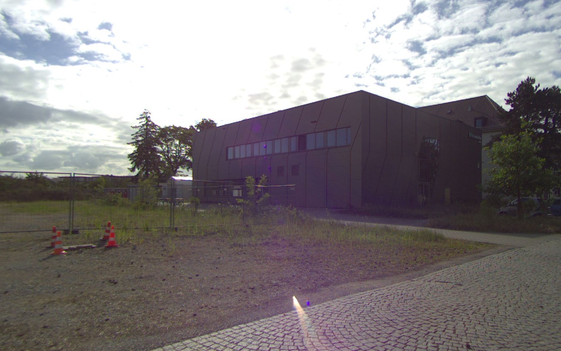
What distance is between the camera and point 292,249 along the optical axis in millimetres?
9295

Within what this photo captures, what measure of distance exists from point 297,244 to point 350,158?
23.2m

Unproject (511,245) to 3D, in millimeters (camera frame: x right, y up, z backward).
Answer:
(6687, -1954, -10542)

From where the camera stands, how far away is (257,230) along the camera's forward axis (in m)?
13.6

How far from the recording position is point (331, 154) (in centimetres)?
3369

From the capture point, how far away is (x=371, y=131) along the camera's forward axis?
107 ft

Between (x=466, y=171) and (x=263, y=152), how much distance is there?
86.5 feet

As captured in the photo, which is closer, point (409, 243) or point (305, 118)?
point (409, 243)

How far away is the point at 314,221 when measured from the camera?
55.1 feet

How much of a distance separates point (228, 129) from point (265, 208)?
27997 millimetres

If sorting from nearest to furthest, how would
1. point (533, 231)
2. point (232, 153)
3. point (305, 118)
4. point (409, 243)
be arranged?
point (409, 243), point (533, 231), point (305, 118), point (232, 153)

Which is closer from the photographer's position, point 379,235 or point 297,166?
point 379,235

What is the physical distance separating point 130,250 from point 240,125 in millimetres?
36942

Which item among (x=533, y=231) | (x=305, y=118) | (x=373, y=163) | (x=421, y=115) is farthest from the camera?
(x=421, y=115)

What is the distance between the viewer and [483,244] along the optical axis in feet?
35.4

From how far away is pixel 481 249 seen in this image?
385 inches

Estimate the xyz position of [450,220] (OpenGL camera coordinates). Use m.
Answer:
(8.00, -2.04, -17.20)

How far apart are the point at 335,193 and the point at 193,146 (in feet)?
89.4

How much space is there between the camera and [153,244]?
31.2ft

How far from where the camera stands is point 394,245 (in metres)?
10.6

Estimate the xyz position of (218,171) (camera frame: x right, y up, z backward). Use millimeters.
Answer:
(-8328, 550, -48509)

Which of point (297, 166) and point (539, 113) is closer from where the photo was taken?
point (297, 166)

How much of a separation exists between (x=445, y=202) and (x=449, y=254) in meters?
21.5
